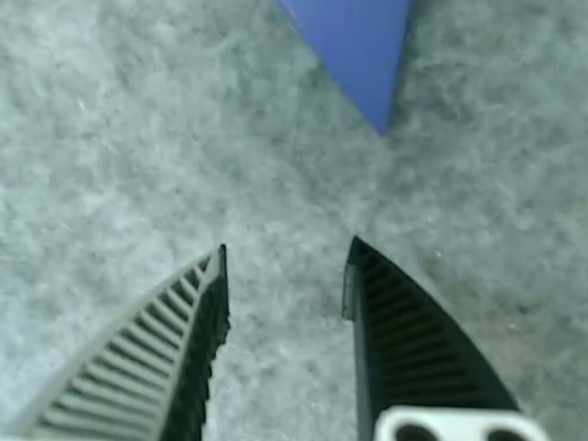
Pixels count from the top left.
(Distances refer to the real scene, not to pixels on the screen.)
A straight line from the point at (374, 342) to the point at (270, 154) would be 5 centimeters long.
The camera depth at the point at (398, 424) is 8 centimeters.
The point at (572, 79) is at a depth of 13 centimeters.
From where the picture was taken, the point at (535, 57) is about 12 centimeters away.
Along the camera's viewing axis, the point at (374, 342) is 10 centimeters out.
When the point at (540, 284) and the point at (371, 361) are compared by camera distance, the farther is the point at (540, 284).
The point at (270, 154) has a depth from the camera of 13 centimeters.
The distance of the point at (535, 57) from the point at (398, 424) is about 9 centimeters.
